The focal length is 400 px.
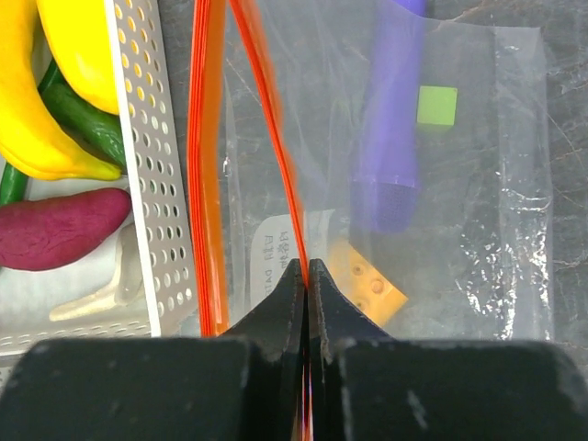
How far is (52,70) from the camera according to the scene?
0.291 metres

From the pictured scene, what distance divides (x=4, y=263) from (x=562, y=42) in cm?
41.3

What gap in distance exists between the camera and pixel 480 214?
274 mm

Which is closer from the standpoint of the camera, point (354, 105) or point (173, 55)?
point (354, 105)

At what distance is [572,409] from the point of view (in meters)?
0.030

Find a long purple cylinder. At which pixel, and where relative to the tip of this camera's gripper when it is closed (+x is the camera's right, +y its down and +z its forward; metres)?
[388, 139], offset (0.054, -0.068, 0.096)

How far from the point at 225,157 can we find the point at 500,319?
231 millimetres

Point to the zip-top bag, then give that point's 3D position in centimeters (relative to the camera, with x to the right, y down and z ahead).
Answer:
(493, 165), at (14.1, -3.8, 27.3)

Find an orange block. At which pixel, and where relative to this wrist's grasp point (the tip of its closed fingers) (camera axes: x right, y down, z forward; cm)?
[369, 280], offset (4.3, 2.1, 9.9)

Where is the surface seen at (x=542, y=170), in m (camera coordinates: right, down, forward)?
(0.173, -0.035, 0.268)

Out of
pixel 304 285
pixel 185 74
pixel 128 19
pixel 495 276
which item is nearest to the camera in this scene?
pixel 304 285

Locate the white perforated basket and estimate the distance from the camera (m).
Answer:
(153,230), 0.233 m

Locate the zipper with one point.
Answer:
[204, 139]

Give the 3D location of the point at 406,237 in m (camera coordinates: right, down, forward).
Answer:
(0.081, 0.012, 0.281)

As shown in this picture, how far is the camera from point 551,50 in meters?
0.266

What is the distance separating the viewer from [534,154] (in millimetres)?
269

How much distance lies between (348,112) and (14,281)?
295 mm

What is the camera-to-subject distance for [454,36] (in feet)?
0.904

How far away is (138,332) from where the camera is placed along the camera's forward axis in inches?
11.00

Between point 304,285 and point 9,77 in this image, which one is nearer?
point 304,285

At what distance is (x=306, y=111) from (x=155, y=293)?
0.163 meters

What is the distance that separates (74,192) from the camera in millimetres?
316
